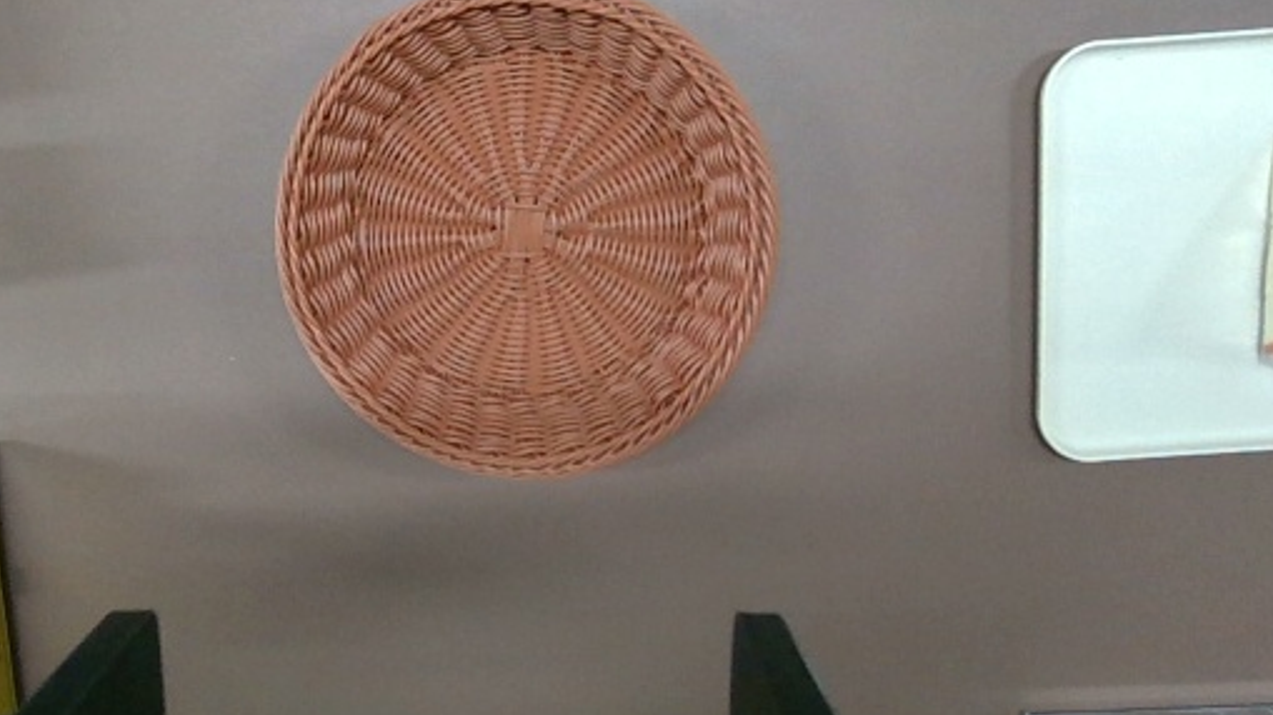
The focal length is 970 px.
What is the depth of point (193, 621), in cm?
66.9
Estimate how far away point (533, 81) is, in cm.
59.3
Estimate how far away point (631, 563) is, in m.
0.652
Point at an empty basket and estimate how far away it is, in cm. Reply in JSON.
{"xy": [521, 226], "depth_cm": 60.8}
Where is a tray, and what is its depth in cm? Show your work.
Pixel: (1156, 243)
Edges: (1176, 36), (1176, 456)
Size in pixels = 456 - 36 = 420 px
Actual size ≈ 26.6 cm
Distance = focal length · actual size / size in pixels = 970 · 26.6 / 420 = 61.4 cm
